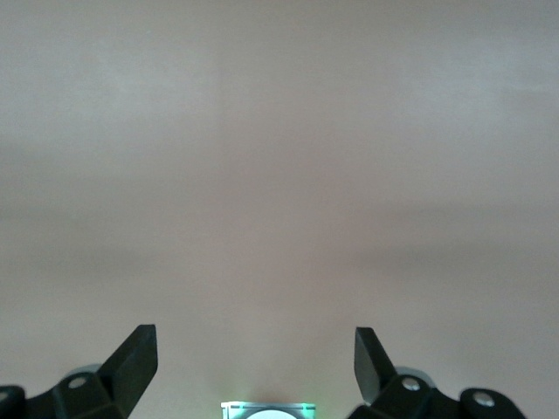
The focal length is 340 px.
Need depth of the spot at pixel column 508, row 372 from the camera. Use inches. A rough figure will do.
26 inches

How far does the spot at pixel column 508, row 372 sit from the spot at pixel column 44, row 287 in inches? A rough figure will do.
37 inches

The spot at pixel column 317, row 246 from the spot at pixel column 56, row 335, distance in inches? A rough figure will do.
22 inches

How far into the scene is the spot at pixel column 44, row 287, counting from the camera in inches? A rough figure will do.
25 inches

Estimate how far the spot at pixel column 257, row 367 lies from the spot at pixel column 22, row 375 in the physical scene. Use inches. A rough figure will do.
19 inches

